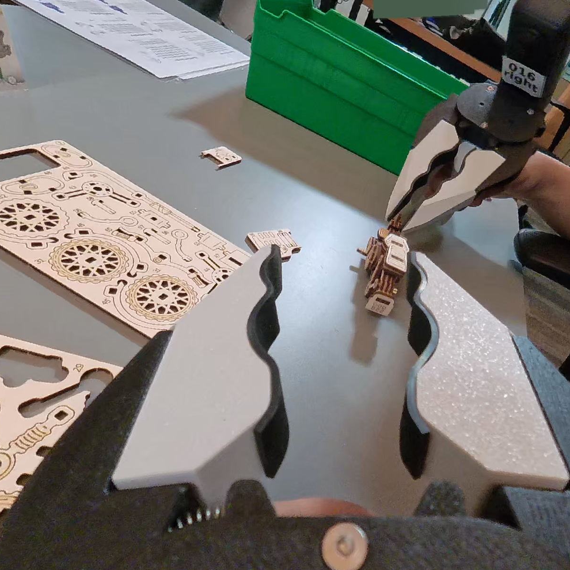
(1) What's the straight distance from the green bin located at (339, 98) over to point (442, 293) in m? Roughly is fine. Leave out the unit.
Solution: 0.39
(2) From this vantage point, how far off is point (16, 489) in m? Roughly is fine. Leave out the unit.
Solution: 0.14
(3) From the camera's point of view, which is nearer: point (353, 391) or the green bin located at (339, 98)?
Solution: point (353, 391)
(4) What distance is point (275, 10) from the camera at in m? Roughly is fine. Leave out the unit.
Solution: 0.45
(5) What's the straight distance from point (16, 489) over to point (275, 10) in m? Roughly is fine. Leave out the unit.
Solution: 0.50
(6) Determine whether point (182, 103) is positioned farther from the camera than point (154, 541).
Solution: yep
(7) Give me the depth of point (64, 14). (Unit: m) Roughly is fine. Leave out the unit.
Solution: 0.45
